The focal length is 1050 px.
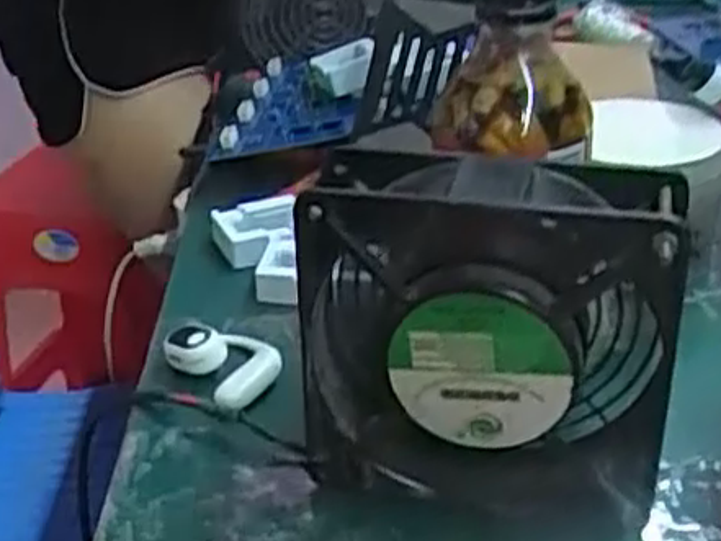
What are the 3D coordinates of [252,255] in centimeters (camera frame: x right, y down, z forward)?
(-5.4, -0.7, 52.2)

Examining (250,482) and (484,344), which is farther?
(250,482)

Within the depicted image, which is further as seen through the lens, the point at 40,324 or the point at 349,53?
the point at 40,324

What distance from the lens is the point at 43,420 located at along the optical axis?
3.024ft

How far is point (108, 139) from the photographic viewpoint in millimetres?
1075

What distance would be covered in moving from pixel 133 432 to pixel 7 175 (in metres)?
0.86

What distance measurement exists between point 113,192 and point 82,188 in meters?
0.04

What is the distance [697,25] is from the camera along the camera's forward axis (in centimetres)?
78.1

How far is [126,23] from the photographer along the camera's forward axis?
2.984ft

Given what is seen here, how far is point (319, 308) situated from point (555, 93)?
11.8 cm

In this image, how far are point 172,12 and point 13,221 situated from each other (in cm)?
44.2

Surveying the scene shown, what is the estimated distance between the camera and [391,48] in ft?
1.77

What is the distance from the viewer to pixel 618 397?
377 millimetres

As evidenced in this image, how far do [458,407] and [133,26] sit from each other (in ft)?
2.18

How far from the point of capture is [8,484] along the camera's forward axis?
0.88m

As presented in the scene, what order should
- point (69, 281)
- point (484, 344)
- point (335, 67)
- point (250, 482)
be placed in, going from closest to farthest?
1. point (484, 344)
2. point (250, 482)
3. point (335, 67)
4. point (69, 281)

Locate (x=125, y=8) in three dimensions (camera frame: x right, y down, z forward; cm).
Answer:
(-20.0, -22.3, 88.6)

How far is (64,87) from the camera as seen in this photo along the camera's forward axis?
3.630ft

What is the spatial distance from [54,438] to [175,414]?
536 mm

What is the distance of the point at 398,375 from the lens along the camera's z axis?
0.35 metres

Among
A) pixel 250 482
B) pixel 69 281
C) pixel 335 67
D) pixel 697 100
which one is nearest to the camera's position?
pixel 250 482

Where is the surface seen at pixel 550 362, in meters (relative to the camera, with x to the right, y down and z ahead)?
(0.060, 0.029, 0.331)

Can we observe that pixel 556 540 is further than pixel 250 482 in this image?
No
